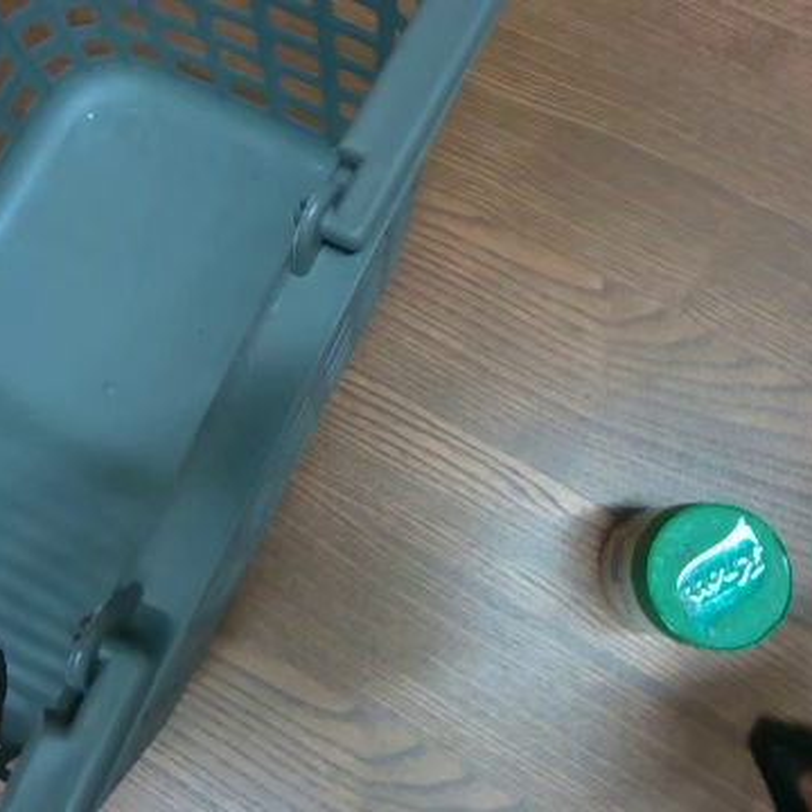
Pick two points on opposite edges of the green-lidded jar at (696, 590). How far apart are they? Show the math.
Real size ~ 6.2 cm
Edges: (696, 504), (696, 646)
Size in pixels = 646 - 504 = 142 px
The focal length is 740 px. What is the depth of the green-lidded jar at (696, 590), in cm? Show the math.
Distance = focal length * real size / size in pixels = 740 * 6.2 / 142 = 32.3 cm
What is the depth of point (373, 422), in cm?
42.6
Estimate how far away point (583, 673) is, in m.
0.40
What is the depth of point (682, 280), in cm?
43.8
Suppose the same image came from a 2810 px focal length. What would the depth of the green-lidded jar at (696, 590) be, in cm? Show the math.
Distance = focal length * real size / size in pixels = 2810 * 6.2 / 142 = 122.7 cm
